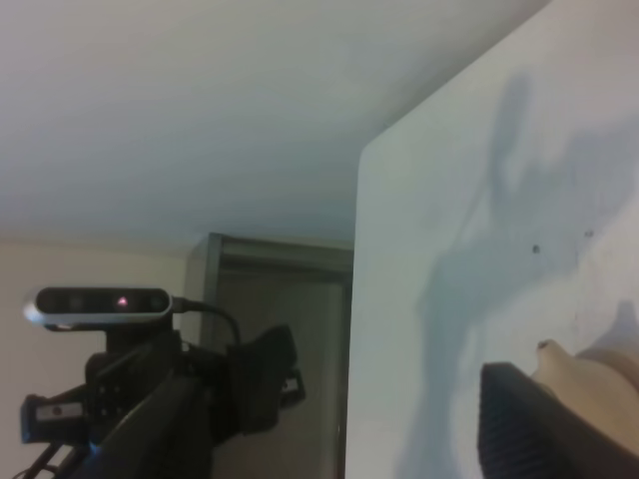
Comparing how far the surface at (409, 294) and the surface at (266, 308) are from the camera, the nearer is the surface at (409, 294).
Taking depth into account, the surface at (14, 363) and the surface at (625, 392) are 124.7 centimeters apart.
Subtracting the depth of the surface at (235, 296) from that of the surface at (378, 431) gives -77.7 centimeters.
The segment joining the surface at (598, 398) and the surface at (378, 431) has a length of 63.5 centimeters.
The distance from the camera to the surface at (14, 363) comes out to 127.8 centimeters.
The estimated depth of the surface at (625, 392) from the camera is 34.4 centimeters.
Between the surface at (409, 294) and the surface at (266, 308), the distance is 87.5 centimeters.
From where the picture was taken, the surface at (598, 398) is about 9.9 centimeters away.
